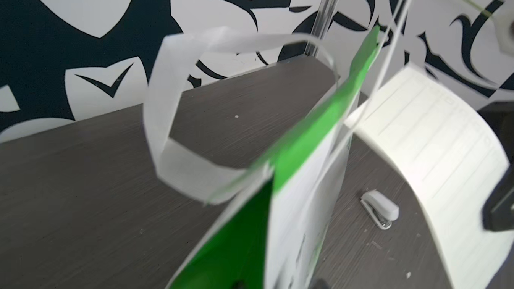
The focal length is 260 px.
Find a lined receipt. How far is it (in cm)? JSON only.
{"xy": [424, 131], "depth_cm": 13.3}
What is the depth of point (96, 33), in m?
0.369
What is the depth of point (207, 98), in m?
0.523
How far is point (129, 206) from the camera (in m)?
0.332
